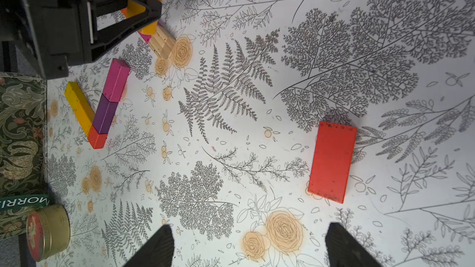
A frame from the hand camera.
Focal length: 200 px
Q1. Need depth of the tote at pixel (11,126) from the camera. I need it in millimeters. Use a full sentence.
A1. The tote at pixel (11,126) has a depth from the camera of 431 mm.

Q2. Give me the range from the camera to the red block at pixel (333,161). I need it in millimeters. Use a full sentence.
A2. In this image, the depth of the red block at pixel (333,161) is roughly 168 mm.

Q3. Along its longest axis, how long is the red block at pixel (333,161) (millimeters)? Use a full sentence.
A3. The real-world length of the red block at pixel (333,161) comes to approximately 60 mm.

